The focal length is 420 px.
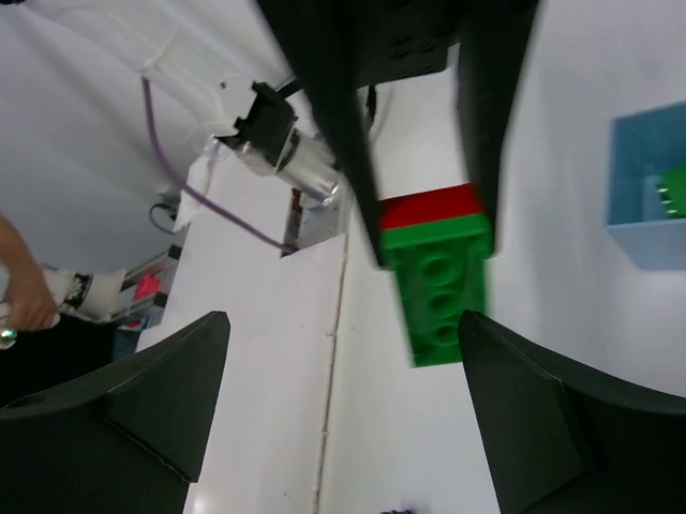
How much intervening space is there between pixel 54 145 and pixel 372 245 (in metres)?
1.38

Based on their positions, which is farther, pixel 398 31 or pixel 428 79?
pixel 428 79

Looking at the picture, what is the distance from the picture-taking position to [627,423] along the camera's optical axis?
0.06m

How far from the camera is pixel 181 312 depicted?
0.78 m

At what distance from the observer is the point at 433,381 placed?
353mm

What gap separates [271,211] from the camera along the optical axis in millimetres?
671

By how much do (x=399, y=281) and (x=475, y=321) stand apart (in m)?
0.03

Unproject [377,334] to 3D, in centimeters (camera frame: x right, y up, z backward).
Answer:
(2.7, -7.2, -41.7)

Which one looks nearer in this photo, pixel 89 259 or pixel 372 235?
pixel 372 235

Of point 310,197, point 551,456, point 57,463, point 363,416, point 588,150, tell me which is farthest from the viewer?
point 310,197

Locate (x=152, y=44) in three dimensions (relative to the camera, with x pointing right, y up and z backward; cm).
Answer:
(-18.0, 19.8, -37.9)

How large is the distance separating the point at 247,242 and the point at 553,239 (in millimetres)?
491

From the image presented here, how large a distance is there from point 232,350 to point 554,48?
0.53m

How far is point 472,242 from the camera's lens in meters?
0.13

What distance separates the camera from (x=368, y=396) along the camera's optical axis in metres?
0.40

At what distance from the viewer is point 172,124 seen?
1082 millimetres

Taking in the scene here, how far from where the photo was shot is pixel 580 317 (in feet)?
0.95

